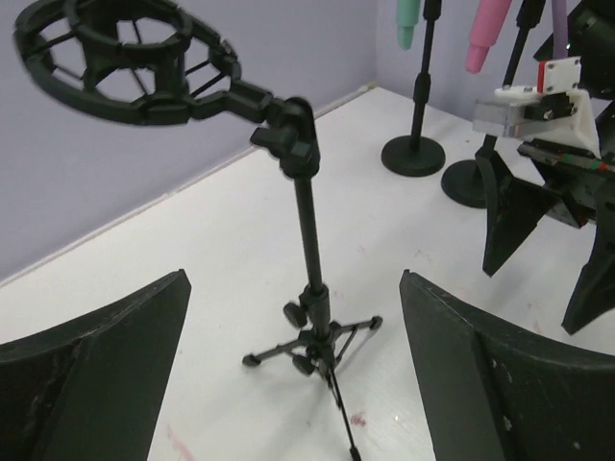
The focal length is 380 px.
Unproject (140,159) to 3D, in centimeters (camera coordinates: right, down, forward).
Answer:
(-27.0, -12.0, 59.8)

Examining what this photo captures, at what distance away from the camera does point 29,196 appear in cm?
51.4

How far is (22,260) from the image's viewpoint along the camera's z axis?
0.549m

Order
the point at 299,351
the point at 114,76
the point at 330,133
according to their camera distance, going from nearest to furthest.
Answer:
the point at 299,351
the point at 114,76
the point at 330,133

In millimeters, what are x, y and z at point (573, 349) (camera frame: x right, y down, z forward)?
(54, 23, 76)

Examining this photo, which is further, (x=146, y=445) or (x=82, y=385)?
(x=146, y=445)

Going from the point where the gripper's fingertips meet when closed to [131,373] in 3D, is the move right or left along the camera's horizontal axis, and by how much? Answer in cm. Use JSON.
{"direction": "left", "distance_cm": 4.3}

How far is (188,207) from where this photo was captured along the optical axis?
619mm

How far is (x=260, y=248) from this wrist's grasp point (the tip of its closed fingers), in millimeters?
401

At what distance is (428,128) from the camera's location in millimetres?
728

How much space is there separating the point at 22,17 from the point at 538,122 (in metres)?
0.292

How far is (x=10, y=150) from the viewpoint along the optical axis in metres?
0.473

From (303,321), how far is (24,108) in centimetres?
45.0

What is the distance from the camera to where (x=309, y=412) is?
1.254 ft

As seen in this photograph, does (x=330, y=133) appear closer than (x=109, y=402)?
No

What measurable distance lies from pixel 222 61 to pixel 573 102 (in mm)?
219

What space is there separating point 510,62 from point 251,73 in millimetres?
408

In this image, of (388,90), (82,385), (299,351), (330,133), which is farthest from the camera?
(388,90)

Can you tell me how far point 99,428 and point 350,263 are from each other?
43.7 cm

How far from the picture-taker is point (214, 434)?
37.5 centimetres

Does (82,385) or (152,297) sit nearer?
(82,385)

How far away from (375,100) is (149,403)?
0.810 meters

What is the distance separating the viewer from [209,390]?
40.6cm

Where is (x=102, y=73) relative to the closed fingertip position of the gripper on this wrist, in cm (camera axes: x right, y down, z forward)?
(-8.5, -9.0, 1.5)

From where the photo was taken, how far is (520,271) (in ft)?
1.580

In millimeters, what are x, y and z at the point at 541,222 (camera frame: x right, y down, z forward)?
(333, -18, 537)

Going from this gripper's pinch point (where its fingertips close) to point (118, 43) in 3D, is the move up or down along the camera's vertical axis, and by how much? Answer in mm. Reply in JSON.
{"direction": "up", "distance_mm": 99}
